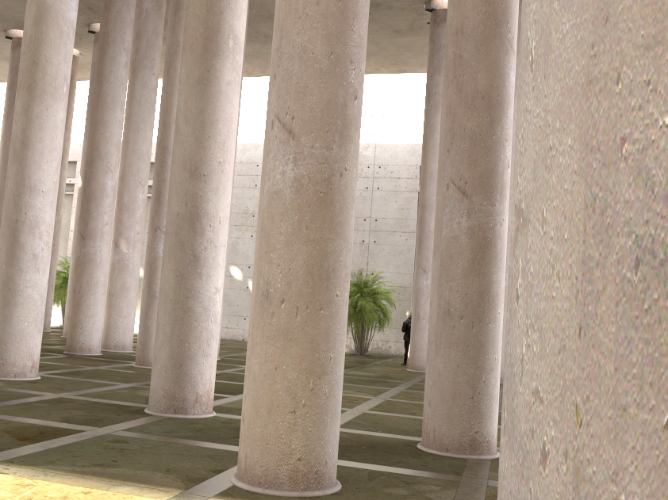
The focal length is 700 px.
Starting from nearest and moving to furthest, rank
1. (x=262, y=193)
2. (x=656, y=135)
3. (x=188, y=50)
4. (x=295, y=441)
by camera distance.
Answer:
(x=656, y=135) → (x=295, y=441) → (x=262, y=193) → (x=188, y=50)

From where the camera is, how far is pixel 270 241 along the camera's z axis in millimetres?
5497

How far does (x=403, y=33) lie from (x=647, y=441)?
22826 millimetres

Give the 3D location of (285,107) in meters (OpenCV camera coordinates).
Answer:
(-0.39, -1.13, 5.57)

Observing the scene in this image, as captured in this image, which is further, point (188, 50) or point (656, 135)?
point (188, 50)

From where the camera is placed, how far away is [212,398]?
345 inches

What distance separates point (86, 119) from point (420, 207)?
1167cm

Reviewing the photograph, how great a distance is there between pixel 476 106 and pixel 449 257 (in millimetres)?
1663

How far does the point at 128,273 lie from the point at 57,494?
14.0m

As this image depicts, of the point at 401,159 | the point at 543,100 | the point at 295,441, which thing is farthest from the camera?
the point at 401,159

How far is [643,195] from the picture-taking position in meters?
1.09

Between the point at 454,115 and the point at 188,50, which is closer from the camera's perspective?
the point at 454,115

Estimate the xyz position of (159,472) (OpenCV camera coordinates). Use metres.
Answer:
(-1.39, 1.78, 5.59)

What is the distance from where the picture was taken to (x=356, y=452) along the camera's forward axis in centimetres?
708

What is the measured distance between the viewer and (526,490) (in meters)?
1.22

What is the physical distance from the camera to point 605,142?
1143 mm

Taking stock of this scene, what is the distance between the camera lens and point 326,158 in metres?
5.49

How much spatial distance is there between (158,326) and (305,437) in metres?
3.93

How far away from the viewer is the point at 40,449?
6062mm

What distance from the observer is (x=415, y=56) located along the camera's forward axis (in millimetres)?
24518

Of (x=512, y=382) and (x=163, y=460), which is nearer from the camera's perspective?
(x=512, y=382)

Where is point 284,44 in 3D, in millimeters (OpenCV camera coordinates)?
(-400, -1655, 5659)

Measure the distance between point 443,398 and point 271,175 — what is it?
3.28m
